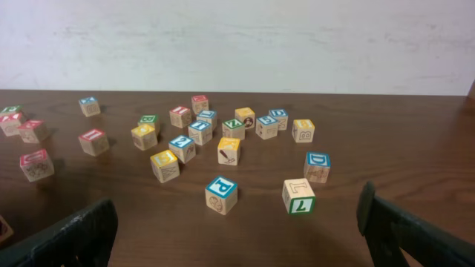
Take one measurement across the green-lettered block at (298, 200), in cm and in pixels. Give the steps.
Physical size ≈ 4.2 cm
Edge pixels: (297, 178), (300, 213)
Apparent size = √((300 - 297)² + (213 - 178)²) = 35 px
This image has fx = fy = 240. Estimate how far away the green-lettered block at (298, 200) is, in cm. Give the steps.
Distance from the camera = focal length × physical size / apparent size = 240 × 4.2 / 35 = 28.8 cm
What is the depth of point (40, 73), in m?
0.62
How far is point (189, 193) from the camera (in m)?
0.33
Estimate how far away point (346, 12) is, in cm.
52.6
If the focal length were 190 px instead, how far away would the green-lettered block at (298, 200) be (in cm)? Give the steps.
Distance from the camera = focal length × physical size / apparent size = 190 × 4.2 / 35 = 22.8 cm
